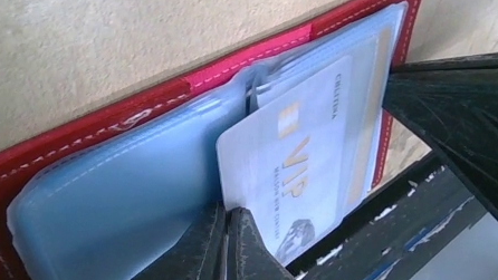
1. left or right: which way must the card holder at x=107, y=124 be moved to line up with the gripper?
Right.
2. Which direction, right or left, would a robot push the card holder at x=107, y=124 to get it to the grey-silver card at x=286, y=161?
Right.
